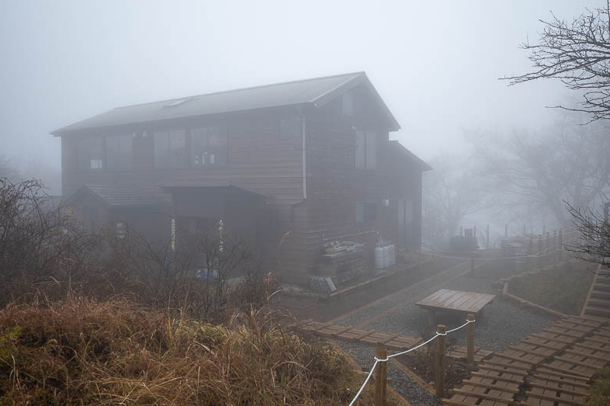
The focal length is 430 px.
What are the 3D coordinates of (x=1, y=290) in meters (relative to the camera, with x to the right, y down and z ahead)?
(-4.68, 1.35, 6.67)

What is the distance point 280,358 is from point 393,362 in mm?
3284

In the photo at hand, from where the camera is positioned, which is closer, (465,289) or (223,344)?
(223,344)

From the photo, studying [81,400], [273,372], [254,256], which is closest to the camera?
[81,400]

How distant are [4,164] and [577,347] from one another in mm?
47397

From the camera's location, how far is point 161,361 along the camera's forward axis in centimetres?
468

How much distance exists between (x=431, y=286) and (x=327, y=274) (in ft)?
12.4

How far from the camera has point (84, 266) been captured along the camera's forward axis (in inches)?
314

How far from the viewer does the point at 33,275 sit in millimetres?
7313

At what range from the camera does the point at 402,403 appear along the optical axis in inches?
221

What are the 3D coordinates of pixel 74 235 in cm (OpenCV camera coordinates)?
(-505, 71, 946)

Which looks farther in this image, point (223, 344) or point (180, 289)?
point (180, 289)

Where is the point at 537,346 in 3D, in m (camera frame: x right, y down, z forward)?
(4.35, 2.69, 8.05)

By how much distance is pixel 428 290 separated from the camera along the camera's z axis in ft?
46.8

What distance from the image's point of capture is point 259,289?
8300mm

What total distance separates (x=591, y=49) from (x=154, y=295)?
24.8ft

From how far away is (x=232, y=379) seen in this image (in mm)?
4393

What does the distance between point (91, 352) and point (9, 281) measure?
3.80m

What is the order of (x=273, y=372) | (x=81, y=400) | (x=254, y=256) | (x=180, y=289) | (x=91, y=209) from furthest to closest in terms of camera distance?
(x=91, y=209) > (x=254, y=256) > (x=180, y=289) > (x=273, y=372) > (x=81, y=400)

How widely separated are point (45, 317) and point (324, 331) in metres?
5.76

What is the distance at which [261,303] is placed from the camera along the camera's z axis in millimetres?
7925

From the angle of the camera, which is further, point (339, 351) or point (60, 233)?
point (60, 233)

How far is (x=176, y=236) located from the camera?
15.8m
